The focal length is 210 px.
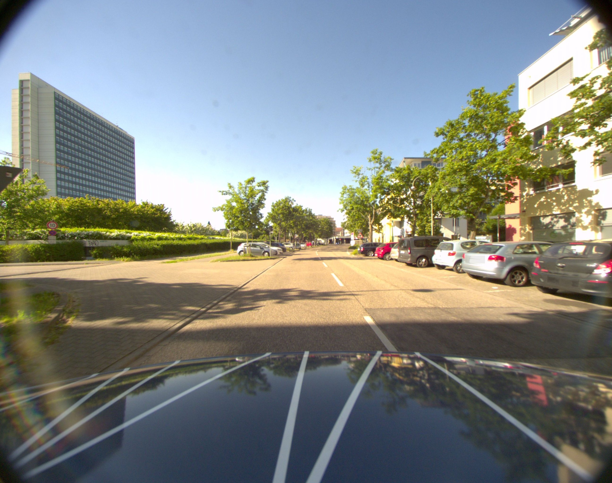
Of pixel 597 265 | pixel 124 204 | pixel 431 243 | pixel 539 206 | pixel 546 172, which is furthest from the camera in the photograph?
pixel 124 204

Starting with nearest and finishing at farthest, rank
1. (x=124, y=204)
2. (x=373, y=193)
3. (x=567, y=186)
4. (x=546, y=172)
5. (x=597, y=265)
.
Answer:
(x=597, y=265), (x=546, y=172), (x=567, y=186), (x=373, y=193), (x=124, y=204)

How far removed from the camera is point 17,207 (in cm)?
1531

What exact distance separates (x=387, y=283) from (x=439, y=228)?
125ft

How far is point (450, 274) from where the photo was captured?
10.9 meters

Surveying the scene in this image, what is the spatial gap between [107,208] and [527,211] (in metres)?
47.1

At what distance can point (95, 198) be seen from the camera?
30.1 meters

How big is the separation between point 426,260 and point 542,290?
668cm

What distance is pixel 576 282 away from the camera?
16.1 feet

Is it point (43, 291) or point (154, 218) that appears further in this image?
point (154, 218)

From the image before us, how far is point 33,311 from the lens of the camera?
4.59m

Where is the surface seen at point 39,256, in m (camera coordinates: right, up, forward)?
(-19.03, -0.92, 15.28)

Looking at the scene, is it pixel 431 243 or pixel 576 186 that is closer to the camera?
pixel 431 243

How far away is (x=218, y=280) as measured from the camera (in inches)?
370

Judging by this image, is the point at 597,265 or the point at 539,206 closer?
the point at 597,265

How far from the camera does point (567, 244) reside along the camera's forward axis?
14.7 metres

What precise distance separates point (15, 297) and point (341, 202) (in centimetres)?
2740

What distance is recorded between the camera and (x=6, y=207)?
610 inches

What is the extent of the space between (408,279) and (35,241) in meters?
28.3

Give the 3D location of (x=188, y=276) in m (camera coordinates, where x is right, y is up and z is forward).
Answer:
(-5.98, -1.65, 10.79)

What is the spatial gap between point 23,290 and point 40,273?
5.25m

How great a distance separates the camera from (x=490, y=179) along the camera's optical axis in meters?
17.2

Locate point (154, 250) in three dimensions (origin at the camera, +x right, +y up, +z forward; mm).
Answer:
(-13102, -568, 18375)
